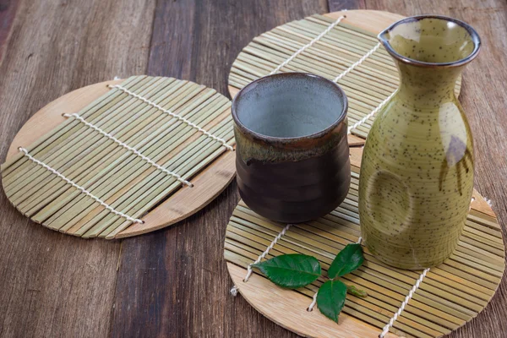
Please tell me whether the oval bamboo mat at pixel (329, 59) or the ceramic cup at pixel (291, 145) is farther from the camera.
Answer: The oval bamboo mat
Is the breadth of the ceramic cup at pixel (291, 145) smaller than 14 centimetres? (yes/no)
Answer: Yes
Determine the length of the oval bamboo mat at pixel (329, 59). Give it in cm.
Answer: About 18 centimetres
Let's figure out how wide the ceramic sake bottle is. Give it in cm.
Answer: About 6 centimetres
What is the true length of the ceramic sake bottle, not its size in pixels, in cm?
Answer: About 14 centimetres
